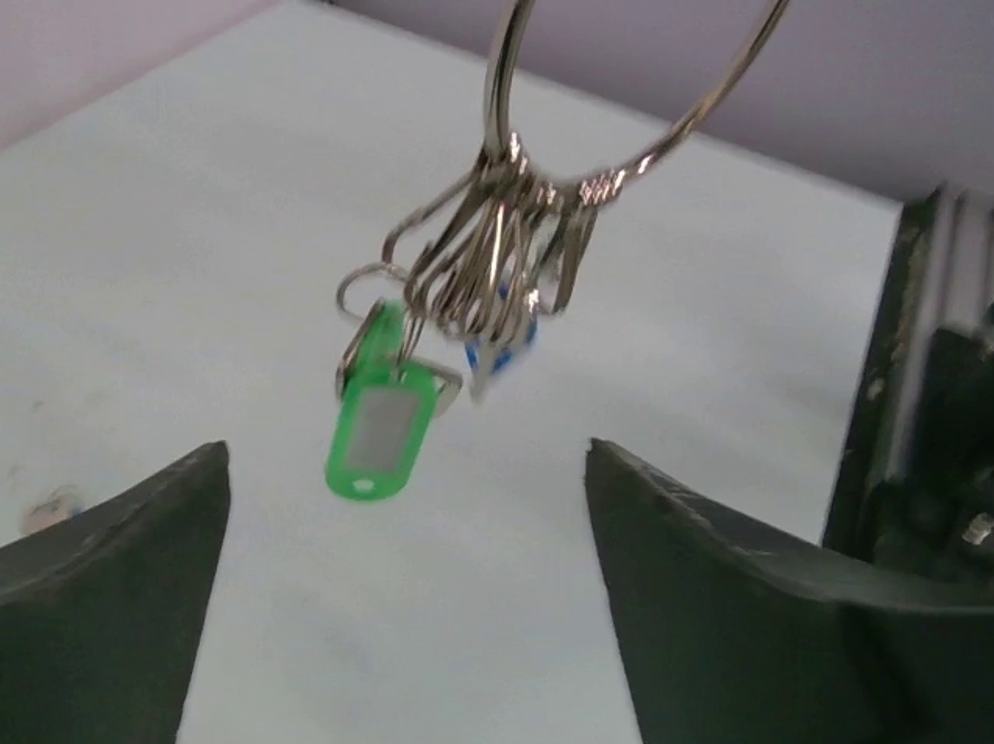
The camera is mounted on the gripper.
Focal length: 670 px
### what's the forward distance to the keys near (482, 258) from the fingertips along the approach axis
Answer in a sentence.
The remaining forward travel before the fingers are even with the keys near (482, 258) is 2.3cm.

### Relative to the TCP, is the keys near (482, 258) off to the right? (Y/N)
Y

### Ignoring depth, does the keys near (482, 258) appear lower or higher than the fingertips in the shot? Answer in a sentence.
In the shot, the keys near (482, 258) appears higher than the fingertips.

